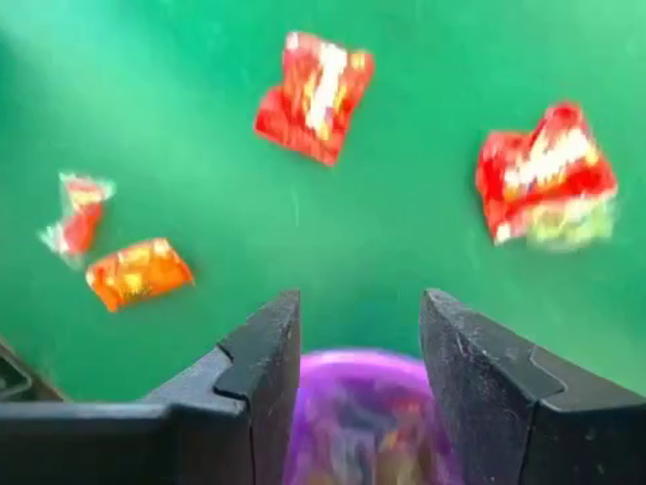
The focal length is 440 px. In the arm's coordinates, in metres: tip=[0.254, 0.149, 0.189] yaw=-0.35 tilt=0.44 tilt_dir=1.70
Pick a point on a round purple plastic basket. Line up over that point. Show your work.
Round purple plastic basket: pixel (360, 418)
Going straight down, the gripper lands at: (404, 274)
Offset right in the image ≈ -0.027 m
Offset up in the image ≈ -0.094 m
Image right, in the arm's axes = (cos(yaw), sin(yaw)) = (cos(-0.35), sin(-0.35)) = (0.939, -0.343)
Image up, in the arm's axes = (-sin(yaw), cos(yaw)) = (0.343, 0.939)
Move = offset right × image right + offset up × image up = -0.027 × (0.939, -0.343) + (-0.094) × (0.343, 0.939) = (-0.058, -0.079) m
Target = tip + move = (0.254, 0.149) + (-0.058, -0.079) = (0.196, 0.070) m
Length of the move = √((-0.058)² + (-0.079)²) = 0.098 m
Lined up to begin with (within 0.02 m)? 0.098 ≥ 0.02, so no
